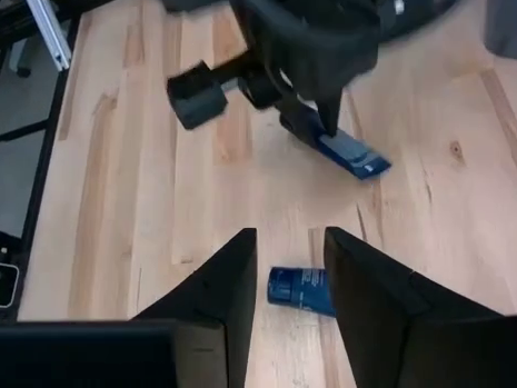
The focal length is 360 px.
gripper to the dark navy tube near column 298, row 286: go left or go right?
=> right
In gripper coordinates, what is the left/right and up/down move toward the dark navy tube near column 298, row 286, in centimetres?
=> right: 1.5, down: 10.5
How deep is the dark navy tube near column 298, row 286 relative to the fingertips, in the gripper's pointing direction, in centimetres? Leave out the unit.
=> 12.4
